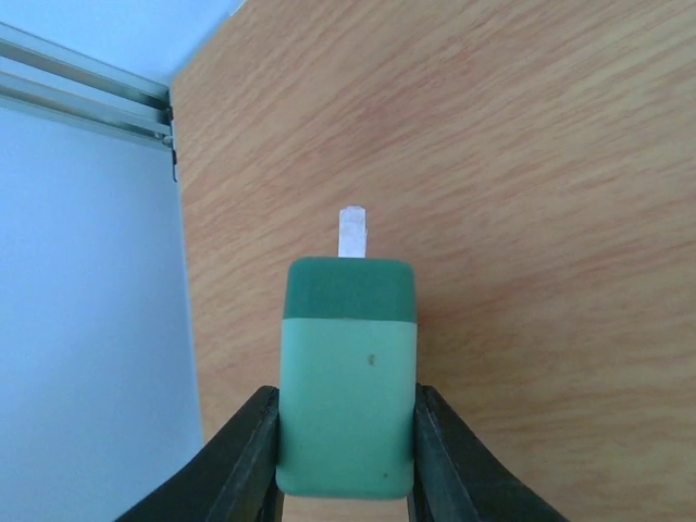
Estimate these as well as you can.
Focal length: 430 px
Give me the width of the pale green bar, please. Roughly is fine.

About 25 millimetres.

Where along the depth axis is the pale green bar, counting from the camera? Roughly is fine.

About 80 millimetres.

